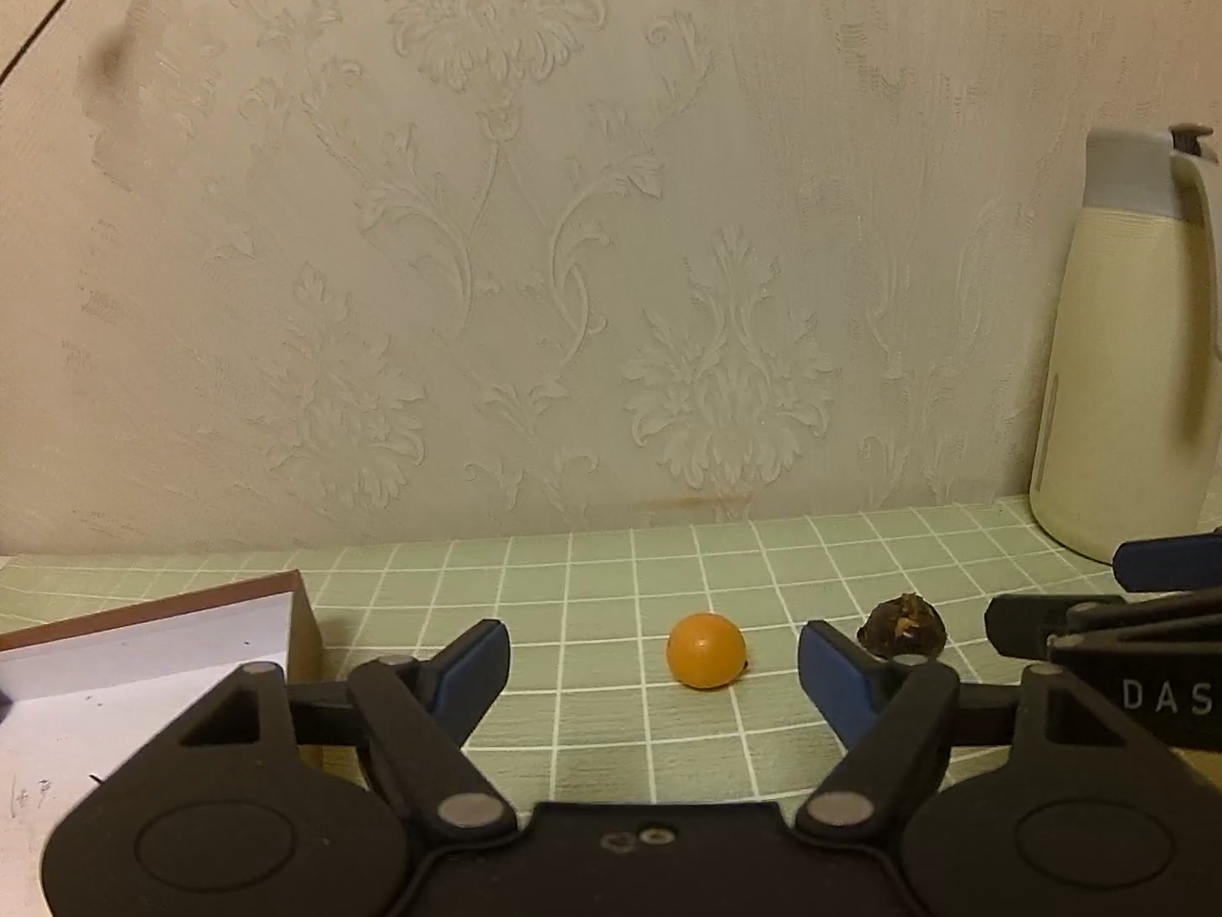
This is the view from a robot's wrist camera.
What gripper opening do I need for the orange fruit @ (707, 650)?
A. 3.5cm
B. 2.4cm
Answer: A
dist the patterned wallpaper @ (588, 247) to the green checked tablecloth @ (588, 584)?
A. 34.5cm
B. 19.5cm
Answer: B
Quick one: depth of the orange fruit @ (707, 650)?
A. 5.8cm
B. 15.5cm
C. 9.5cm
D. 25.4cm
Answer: D
